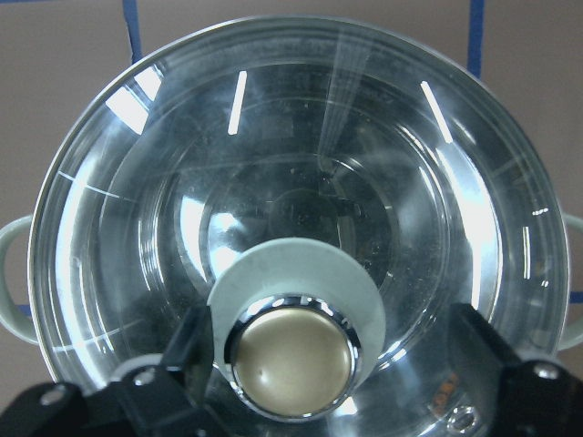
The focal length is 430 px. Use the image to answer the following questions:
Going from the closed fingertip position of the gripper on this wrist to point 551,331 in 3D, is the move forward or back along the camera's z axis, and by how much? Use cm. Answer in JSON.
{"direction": "forward", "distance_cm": 3.2}

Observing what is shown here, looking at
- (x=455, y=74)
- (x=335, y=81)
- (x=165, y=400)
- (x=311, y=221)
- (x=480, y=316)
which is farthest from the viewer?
(x=311, y=221)

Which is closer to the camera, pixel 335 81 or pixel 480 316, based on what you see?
pixel 480 316

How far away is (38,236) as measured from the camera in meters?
0.186

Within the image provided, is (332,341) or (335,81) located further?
(335,81)

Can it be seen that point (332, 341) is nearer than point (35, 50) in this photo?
Yes

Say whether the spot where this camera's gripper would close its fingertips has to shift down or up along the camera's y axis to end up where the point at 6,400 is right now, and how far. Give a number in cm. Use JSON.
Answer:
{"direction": "down", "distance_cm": 11.7}

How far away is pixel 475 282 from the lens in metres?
0.216

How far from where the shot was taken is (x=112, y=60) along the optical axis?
0.304 metres

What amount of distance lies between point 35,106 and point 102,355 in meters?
0.205

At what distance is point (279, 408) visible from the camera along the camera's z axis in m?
0.134

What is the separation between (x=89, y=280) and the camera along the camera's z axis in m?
0.207

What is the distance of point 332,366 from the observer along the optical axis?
0.131 meters

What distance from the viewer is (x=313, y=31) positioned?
180mm

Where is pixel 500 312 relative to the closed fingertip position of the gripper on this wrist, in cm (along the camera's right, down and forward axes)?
(8.7, 0.8, 4.8)

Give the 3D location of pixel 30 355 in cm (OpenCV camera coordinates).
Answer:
(-22.2, 11.5, 35.1)

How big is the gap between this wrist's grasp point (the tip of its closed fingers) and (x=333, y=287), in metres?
0.021

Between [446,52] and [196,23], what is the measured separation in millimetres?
176

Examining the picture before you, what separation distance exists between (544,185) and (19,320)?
9.91 inches

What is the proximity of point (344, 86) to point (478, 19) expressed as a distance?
0.156m

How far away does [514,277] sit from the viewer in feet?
0.655

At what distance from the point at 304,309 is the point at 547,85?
10.70 inches

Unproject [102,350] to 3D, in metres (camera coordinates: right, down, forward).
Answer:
(-0.098, 0.067, 0.211)

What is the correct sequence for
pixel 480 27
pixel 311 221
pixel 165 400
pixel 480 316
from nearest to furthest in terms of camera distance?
pixel 165 400
pixel 480 316
pixel 311 221
pixel 480 27

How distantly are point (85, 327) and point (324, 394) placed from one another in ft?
0.438

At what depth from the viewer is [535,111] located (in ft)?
0.997

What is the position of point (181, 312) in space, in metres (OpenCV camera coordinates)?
(-0.072, 0.059, 0.260)
